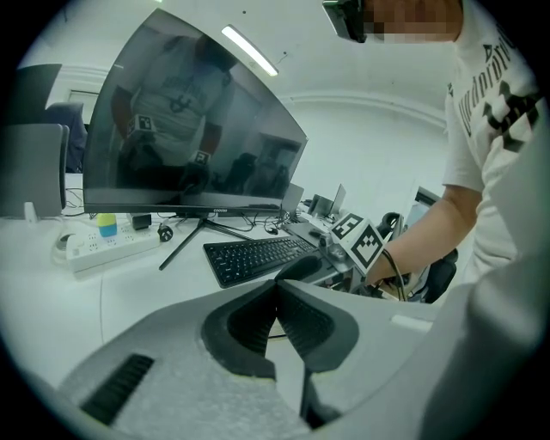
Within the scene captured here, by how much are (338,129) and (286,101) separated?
1.357 m

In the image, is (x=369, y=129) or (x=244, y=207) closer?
(x=244, y=207)

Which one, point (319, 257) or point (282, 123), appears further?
point (282, 123)

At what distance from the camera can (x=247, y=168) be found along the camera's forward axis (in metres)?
0.357

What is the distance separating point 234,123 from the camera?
0.256 metres

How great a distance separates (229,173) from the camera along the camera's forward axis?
1.040ft

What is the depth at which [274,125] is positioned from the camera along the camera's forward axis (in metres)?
0.345

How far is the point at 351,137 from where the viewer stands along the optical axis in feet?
6.284

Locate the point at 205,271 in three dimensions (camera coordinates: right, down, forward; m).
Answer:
(-0.158, 0.125, 0.263)

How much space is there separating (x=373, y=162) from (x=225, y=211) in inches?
94.80

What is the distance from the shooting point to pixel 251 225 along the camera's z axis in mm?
607

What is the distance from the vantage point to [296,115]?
252.2cm

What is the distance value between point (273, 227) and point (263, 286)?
0.598 meters

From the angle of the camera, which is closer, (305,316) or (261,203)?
(305,316)

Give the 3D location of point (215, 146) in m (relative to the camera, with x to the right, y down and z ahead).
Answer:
(-0.133, -0.157, 0.254)

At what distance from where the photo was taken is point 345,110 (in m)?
1.905

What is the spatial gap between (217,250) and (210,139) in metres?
0.269
